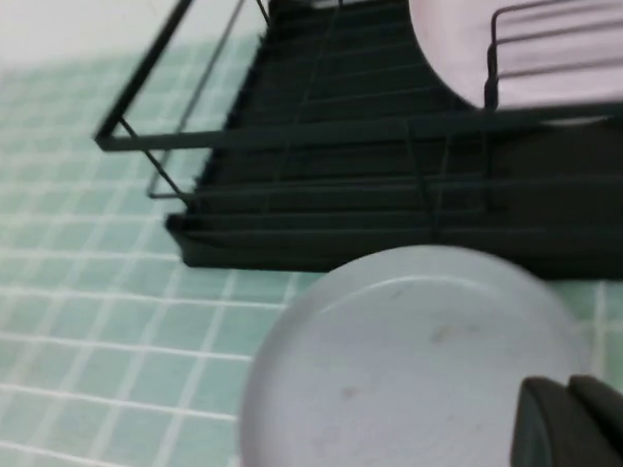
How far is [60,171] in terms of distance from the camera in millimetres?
615

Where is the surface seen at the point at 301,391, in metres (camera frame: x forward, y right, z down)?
(0.377, -0.006, 0.095)

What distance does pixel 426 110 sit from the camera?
48.3 centimetres

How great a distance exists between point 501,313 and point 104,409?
26.6 centimetres

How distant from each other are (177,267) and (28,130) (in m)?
0.313

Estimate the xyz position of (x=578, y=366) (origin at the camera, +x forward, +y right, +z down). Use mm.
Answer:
(321, 135, 67)

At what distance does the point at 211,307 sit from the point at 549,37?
0.955ft

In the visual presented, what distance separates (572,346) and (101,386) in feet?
1.003

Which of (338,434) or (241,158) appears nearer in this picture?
(338,434)

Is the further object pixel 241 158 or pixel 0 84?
pixel 0 84

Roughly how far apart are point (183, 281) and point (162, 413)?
0.340 ft

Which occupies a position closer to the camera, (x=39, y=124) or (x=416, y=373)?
(x=416, y=373)

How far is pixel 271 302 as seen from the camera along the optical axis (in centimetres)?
43.5

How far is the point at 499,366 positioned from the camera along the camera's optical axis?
0.345m

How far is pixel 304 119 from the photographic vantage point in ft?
1.755

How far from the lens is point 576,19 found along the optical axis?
1.339ft

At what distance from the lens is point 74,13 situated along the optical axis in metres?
0.721

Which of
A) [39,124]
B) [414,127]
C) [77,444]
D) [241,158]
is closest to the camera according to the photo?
[414,127]

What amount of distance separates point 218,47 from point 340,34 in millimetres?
136

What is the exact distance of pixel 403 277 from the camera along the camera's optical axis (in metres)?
0.391

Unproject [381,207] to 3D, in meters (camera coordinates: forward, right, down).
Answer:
(0.432, 0.048, -0.018)

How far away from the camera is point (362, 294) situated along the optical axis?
397 millimetres

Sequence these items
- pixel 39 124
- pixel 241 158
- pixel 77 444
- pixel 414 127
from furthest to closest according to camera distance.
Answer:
pixel 39 124 → pixel 241 158 → pixel 77 444 → pixel 414 127
